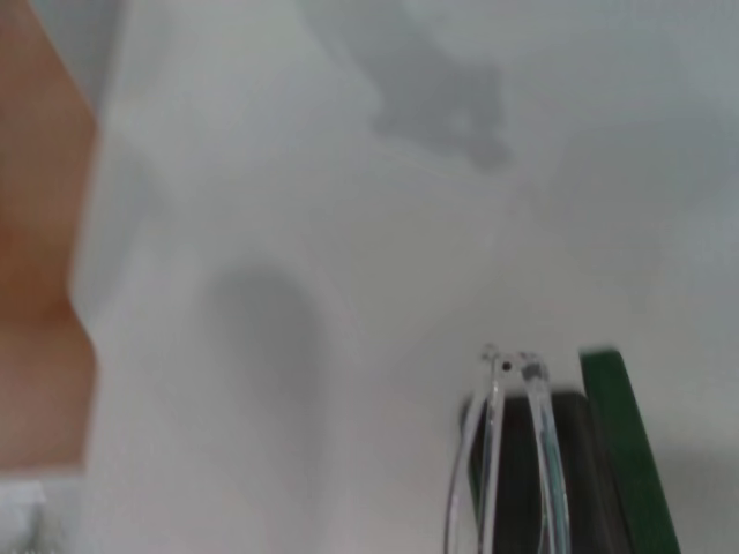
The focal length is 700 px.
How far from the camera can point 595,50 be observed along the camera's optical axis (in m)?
0.517

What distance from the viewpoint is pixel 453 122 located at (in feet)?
1.566

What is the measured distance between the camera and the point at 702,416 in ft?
1.218

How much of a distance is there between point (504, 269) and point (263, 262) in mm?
144

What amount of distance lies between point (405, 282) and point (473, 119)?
13.8cm

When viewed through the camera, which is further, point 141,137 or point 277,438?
point 141,137

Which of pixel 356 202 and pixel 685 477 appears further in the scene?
pixel 356 202

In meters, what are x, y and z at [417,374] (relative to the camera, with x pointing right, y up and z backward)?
(0.022, -0.053, -0.386)

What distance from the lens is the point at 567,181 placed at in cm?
44.8

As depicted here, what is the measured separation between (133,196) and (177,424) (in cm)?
15.6

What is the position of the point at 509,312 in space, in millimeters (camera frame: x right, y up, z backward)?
(76, -19, -402)

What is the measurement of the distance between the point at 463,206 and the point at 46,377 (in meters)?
0.260

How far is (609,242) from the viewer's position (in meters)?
0.423

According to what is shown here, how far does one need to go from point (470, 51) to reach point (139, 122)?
0.794 ft

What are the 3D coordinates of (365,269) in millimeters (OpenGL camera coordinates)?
(-7, 6, -419)

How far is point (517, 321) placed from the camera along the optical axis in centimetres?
39.9

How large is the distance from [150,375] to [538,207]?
251 millimetres

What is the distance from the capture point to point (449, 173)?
45.3 cm

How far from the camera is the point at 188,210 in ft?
1.449

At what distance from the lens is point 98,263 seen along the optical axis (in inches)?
16.54

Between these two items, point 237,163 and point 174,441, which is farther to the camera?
point 237,163
